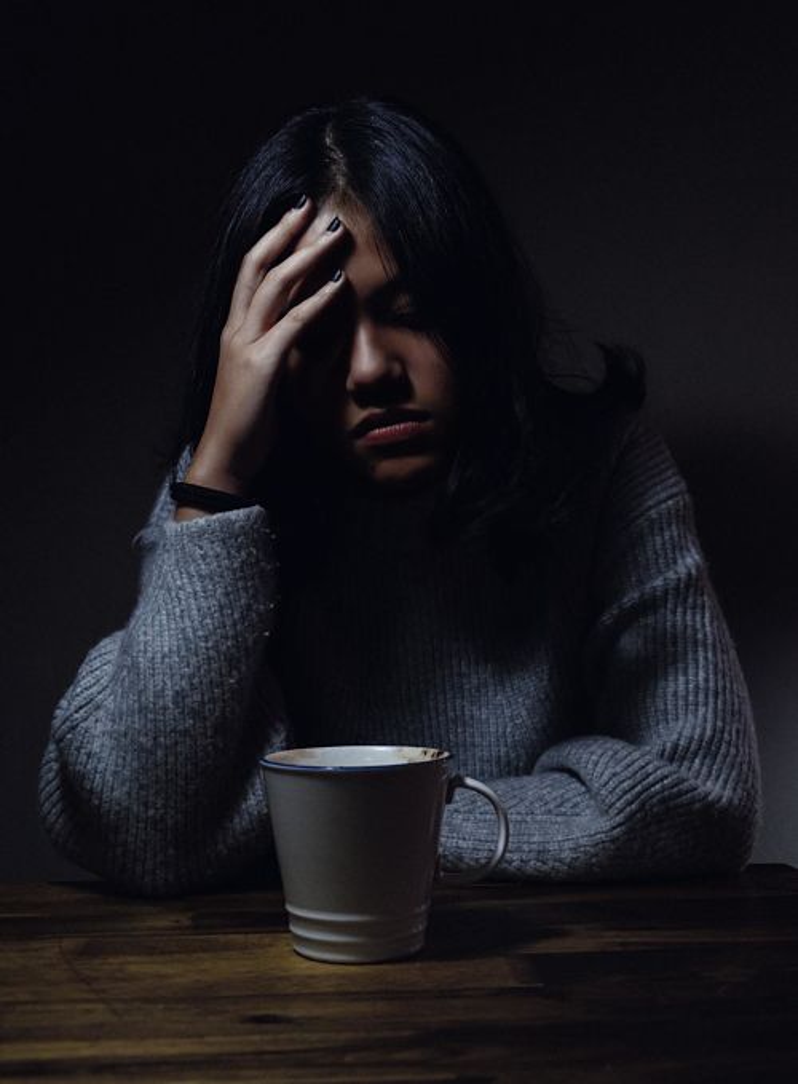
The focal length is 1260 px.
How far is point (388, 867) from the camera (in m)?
0.65
